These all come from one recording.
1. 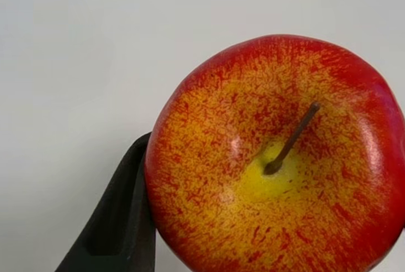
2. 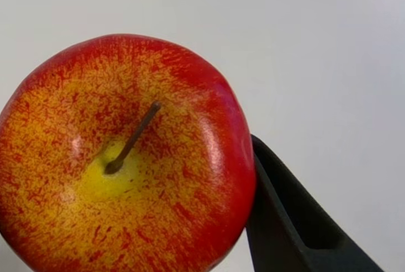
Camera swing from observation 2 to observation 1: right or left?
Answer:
left
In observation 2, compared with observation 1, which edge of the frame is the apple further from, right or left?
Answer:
right
